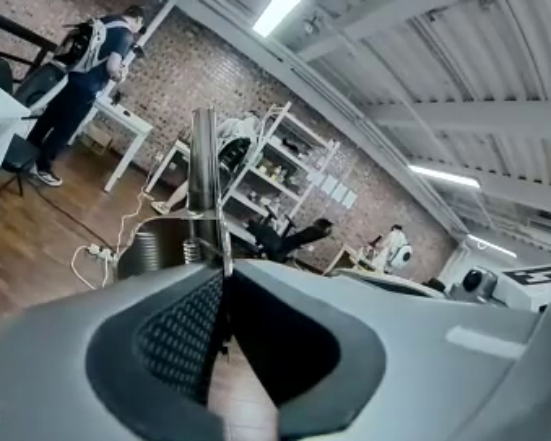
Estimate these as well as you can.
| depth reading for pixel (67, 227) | 1.40 metres |
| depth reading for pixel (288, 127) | 3.58 metres |
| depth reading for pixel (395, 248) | 4.19 metres |
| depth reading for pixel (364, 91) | 3.52 metres |
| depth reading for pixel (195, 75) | 2.98 metres |
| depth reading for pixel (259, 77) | 3.30 metres |
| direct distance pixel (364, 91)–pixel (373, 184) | 1.88 metres |
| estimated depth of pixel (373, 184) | 4.80 metres |
